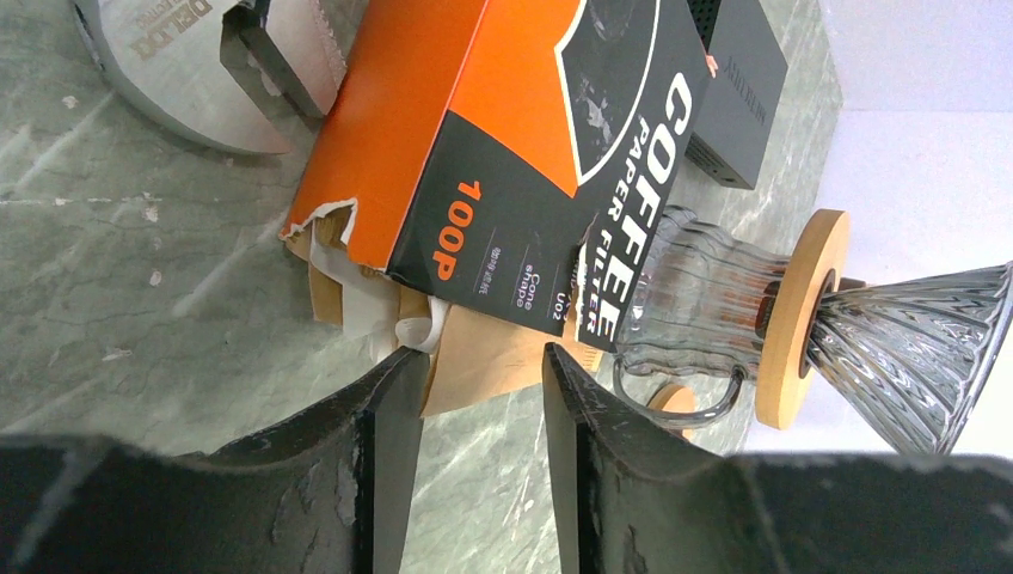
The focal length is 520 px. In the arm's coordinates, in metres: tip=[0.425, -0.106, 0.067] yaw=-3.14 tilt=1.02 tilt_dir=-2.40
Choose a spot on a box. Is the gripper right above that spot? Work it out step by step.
Box: at (504, 136)
Going straight down, the gripper lands at: (484, 350)
Offset right in the image ≈ 0.001 m
Offset up in the image ≈ 0.059 m
Image right, in the arm's axes = (cos(yaw), sin(yaw)) = (cos(-3.14), sin(-3.14)) = (-1.000, -0.002)
Image up, in the arm's axes = (-sin(yaw), cos(yaw)) = (0.002, -1.000)
Move = offset right × image right + offset up × image up = 0.001 × (-1.000, -0.002) + 0.059 × (0.002, -1.000) = (-0.001, -0.059) m
Goal = tip + move = (0.425, -0.106) + (-0.001, -0.059) = (0.424, -0.165) m
Length of the move = √((-0.001)² + (-0.059)²) = 0.059 m
Lined up (within 0.02 m)? 0.059 ≥ 0.02, so no
